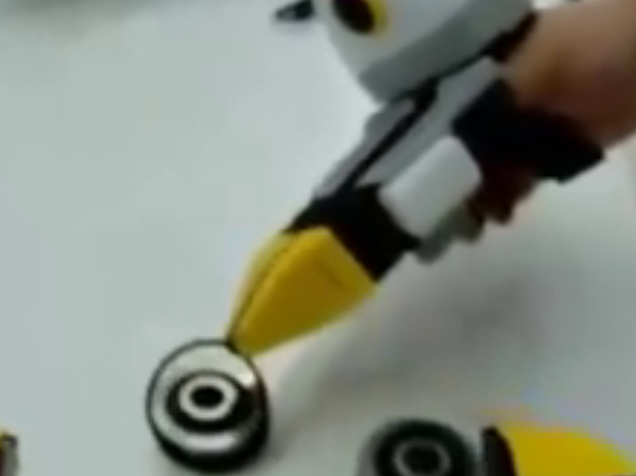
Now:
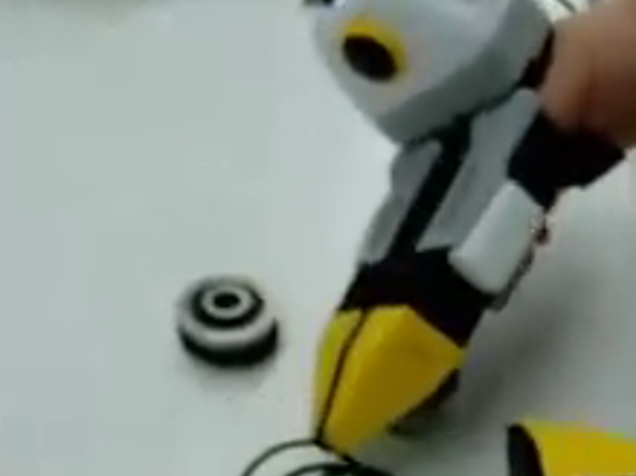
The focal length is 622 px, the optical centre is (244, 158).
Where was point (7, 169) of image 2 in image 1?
out of view
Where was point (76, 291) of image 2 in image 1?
[36, 377]
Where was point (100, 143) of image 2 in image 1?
[58, 191]
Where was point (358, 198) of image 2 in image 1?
hidden
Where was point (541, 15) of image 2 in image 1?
moved
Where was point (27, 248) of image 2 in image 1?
out of view
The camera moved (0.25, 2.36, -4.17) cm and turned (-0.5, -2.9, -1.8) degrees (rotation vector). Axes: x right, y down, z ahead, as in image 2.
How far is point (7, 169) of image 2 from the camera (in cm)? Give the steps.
Match in image 1: out of view, so can't triangulate
Estimated depth ≈ 38.9 cm
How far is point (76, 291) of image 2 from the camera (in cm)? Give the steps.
Match in image 1: (36, 377)
Lens distortion: too large to triangulate
Estimated depth ≈ 28.7 cm
